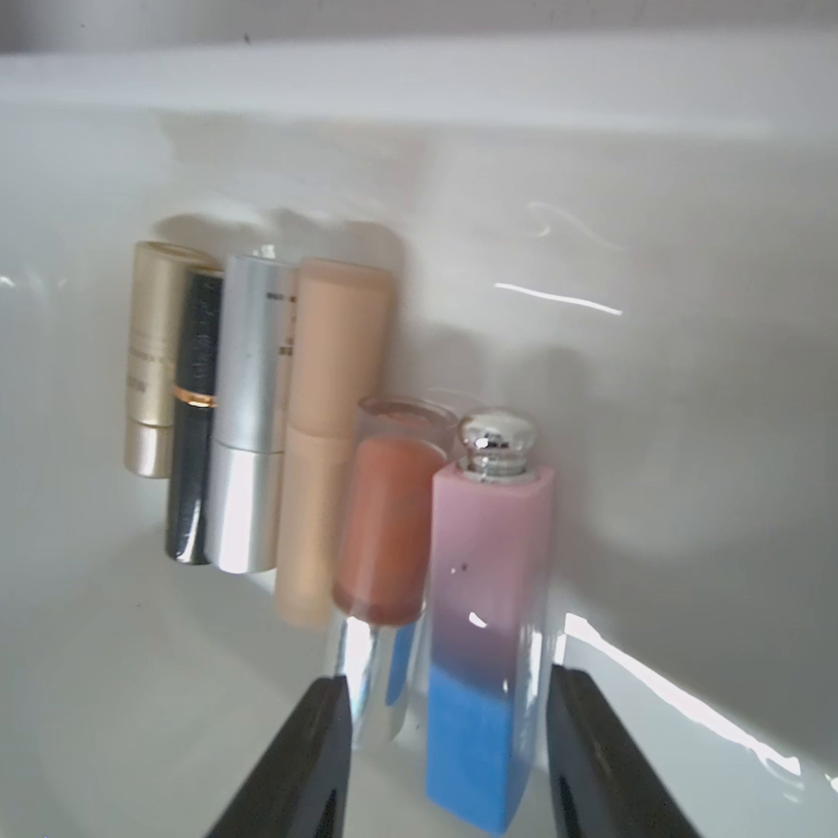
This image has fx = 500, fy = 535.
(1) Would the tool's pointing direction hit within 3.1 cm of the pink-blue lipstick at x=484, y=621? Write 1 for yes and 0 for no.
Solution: 1
